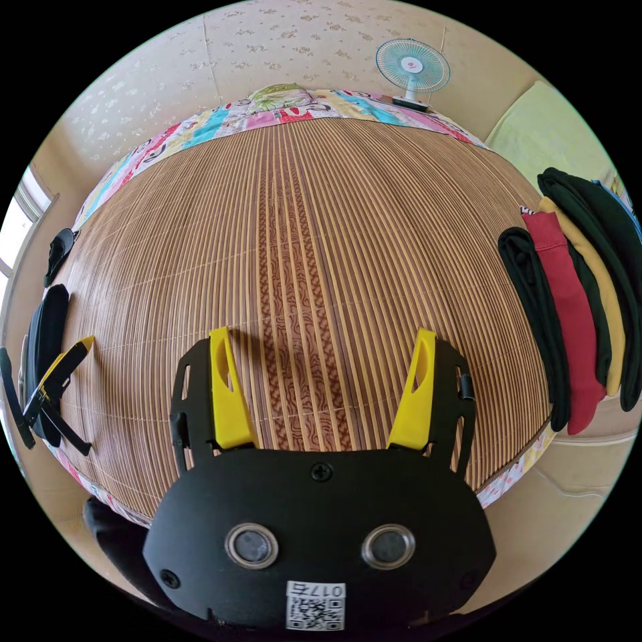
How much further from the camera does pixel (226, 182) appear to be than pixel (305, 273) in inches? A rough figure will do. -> Approximately 2in.
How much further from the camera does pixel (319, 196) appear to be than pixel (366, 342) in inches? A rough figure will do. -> Approximately 2in.
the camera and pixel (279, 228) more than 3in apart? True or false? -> True.
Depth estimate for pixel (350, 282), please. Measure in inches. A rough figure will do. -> Approximately 8in.
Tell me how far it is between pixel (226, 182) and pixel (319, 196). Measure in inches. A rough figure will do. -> Approximately 7in.
